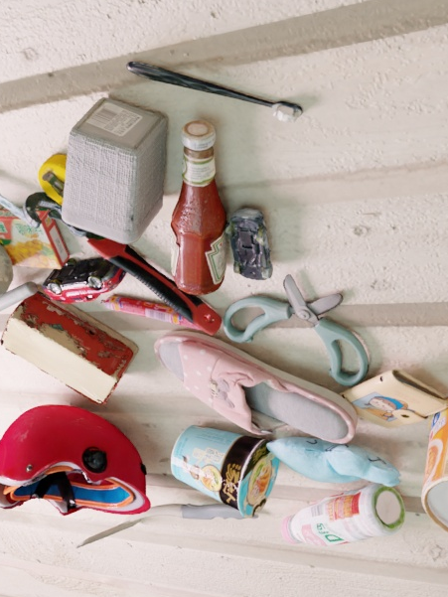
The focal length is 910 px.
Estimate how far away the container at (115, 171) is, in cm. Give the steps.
Opposite edges: (115, 98), (115, 241)
True size ≈ 14.8 cm
Size in the image = 241 - 98 = 143 px
Depth = focal length × true size / size in the image = 910 × 14.8 / 143 = 94.2 cm
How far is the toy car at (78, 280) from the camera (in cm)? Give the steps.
Opposite edges: (42, 284), (125, 275)
True size ≈ 10.3 cm
Size in the image = √((125 - 42)² + (284 - 275)²) = 83 px
Depth = focal length × true size / size in the image = 910 × 10.3 / 83 = 112.9 cm
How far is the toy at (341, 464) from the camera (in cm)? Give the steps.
Opposite edges: (267, 449), (400, 474)
True size ≈ 17.1 cm
Size in the image = √((400 - 267)² + (474 - 449)²) = 135 px
Depth = focal length × true size / size in the image = 910 × 17.1 / 135 = 115.3 cm
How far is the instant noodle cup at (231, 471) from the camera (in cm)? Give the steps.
Opposite edges: (178, 436), (272, 488)
True size ≈ 14.6 cm
Size in the image = √((272 - 178)² + (488 - 436)²) = 107 px
Depth = focal length × true size / size in the image = 910 × 14.6 / 107 = 124.2 cm
